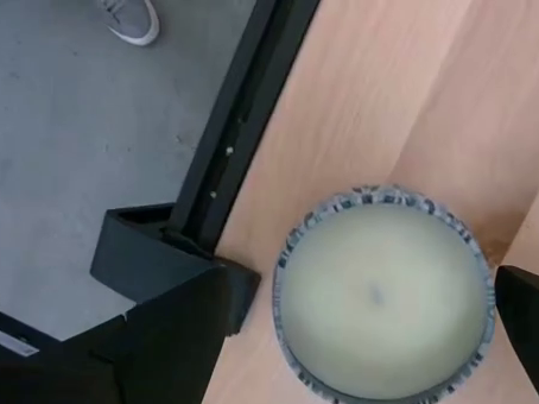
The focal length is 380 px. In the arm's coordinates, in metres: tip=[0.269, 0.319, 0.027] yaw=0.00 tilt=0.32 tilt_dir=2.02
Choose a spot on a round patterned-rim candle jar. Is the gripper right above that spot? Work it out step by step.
Round patterned-rim candle jar: pixel (384, 303)
Where the gripper would land: (363, 281)
Error right in the picture ≈ 0.006 m
Error up in the picture ≈ -0.004 m
Picture right, in the arm's axes = (cos(yaw), sin(yaw)) = (cos(0.00), sin(0.00)) = (1.000, 0.000)
Picture up, in the arm's axes = (-sin(yaw), cos(yaw)) = (0.000, 1.000)
Move = error right * picture right + error up * picture up = 0.006 * (1.000, 0.000) + (-0.004) * (0.000, 1.000) = (0.006, -0.004) m
New position = tip + move = (0.269, 0.319) + (0.006, -0.004) = (0.275, 0.315) m
Distance to move = sqrt(0.006^2 + (-0.004)^2) = 0.007 m
Lined up (within 0.02 m)? 0.007 < 0.02, so yes
